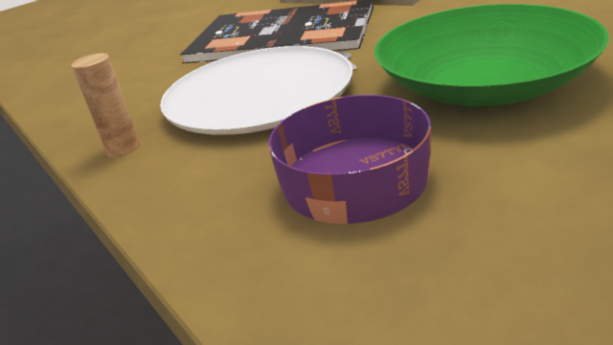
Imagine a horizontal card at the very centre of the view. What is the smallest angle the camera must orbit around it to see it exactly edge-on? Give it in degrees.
31 degrees.
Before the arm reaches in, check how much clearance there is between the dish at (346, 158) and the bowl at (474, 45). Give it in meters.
0.028m.
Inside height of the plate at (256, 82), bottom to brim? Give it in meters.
0.012m.
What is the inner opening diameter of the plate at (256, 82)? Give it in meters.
0.175m.
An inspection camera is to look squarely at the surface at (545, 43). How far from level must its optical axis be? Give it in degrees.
53 degrees.
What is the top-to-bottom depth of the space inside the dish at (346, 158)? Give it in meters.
0.034m.
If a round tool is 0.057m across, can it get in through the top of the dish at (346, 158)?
Yes.
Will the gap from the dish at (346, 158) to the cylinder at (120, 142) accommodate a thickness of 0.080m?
Yes.
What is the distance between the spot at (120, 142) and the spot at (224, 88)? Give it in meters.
0.129m.
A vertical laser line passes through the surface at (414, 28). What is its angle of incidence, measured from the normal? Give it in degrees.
58 degrees.
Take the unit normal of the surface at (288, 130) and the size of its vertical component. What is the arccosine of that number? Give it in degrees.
88 degrees.
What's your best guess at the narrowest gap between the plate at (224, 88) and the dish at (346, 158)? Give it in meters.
0.040m.
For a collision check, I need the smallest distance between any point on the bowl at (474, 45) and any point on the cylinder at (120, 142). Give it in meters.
0.208m.
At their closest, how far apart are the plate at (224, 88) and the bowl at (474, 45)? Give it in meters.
0.032m.
